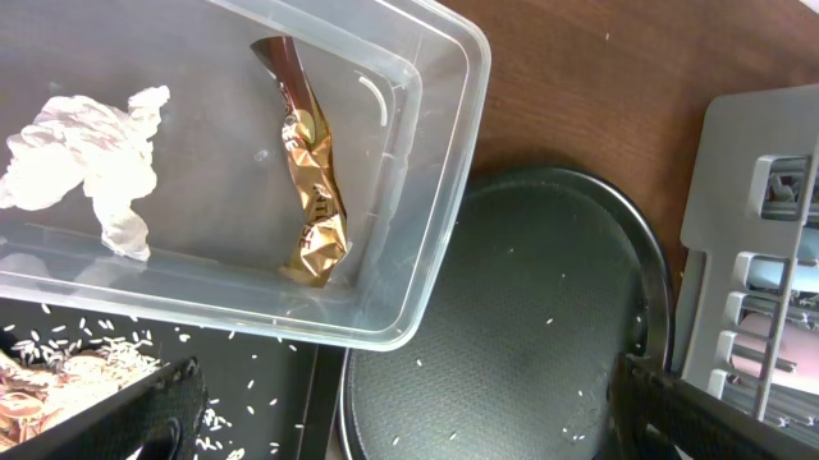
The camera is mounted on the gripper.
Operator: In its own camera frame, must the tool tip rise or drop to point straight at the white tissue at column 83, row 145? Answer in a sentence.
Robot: Pointing the TCP at the white tissue at column 83, row 145 means moving it in the image up.
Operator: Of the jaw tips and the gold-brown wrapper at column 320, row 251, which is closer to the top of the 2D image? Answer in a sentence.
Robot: The gold-brown wrapper at column 320, row 251 is closer to the top edge than the jaw tips.
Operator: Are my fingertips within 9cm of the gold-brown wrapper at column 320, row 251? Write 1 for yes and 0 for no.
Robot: 0
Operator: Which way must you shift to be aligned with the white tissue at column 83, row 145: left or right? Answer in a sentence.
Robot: Relative to the end effector, the white tissue at column 83, row 145 falls on the left.
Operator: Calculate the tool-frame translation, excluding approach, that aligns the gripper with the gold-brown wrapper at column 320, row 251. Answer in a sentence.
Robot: The sideways and vertical offset from the gripper's axis to the gold-brown wrapper at column 320, row 251 is 5.9cm to the left and 6.2cm down.
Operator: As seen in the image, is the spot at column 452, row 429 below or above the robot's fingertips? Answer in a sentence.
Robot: In the image, the spot at column 452, row 429 is below the robot's fingertips.
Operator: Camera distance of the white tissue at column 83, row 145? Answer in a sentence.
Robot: The estimated depth of the white tissue at column 83, row 145 from the camera is 21.0cm.
